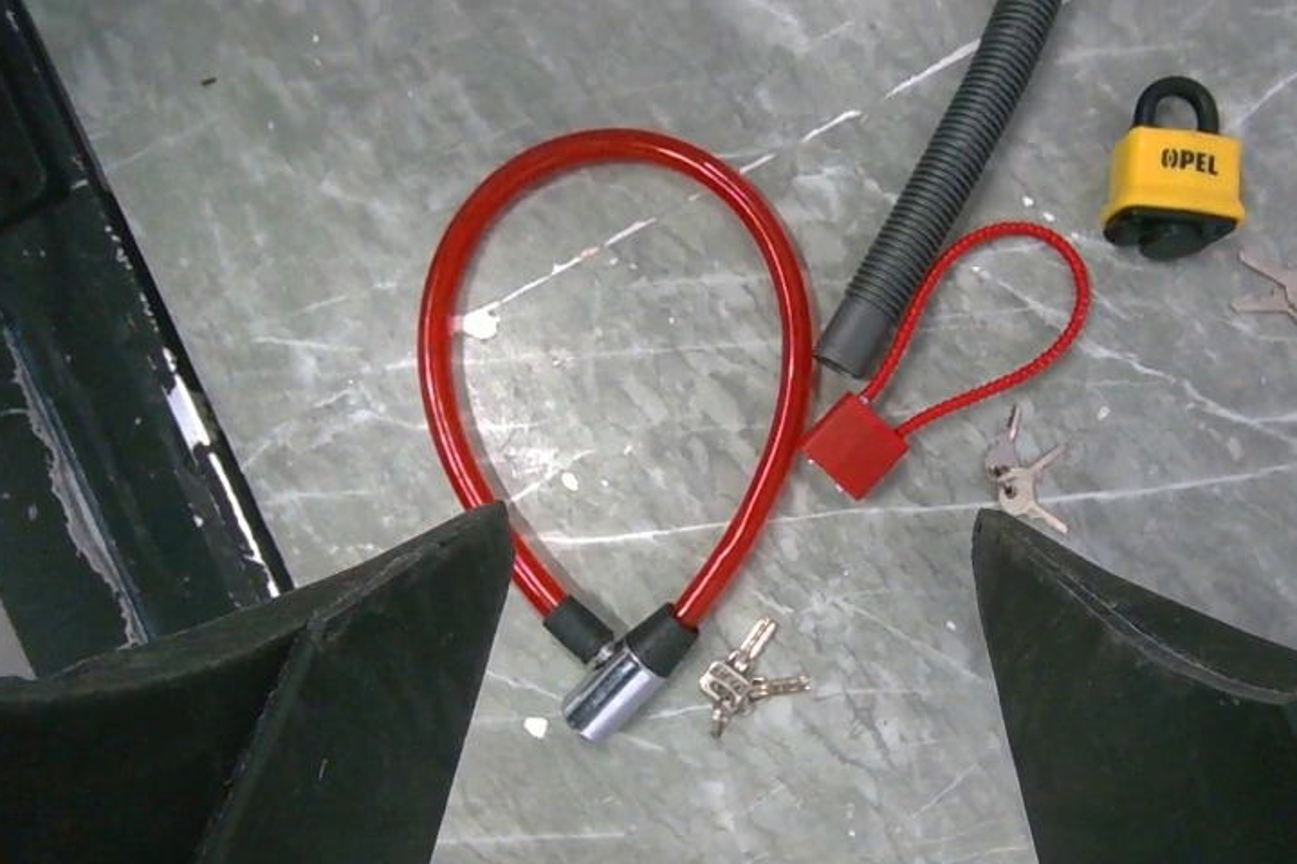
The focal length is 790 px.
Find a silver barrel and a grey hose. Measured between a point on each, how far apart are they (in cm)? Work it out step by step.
Silver barrel: at (607, 693), depth ≈ 31.2 cm
Grey hose: at (937, 179), depth ≈ 31.0 cm
Difference in the image plane ≈ 24.3 cm
Depth difference = 31.2 - 31.0 = 0.2 cm
Straight-line distance = √(difference in the image plane² + depth difference²) = √(24.3² + 0.2²) = 24.3 cm
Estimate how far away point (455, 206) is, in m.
0.347
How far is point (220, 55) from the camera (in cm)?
35.8
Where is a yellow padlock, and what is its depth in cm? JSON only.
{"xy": [1175, 170], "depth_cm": 29.6}
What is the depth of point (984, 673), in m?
0.324
